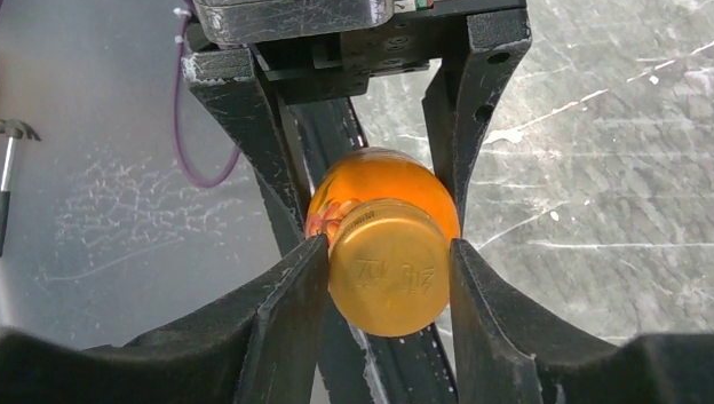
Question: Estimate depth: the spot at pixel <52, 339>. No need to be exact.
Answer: 600 millimetres

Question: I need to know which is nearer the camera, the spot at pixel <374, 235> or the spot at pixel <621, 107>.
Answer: The spot at pixel <374, 235>

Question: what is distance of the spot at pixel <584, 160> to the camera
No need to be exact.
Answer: 410 millimetres

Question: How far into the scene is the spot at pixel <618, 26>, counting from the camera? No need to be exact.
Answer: 408 millimetres

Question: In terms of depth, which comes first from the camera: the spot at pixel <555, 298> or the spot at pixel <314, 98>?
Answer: The spot at pixel <314, 98>

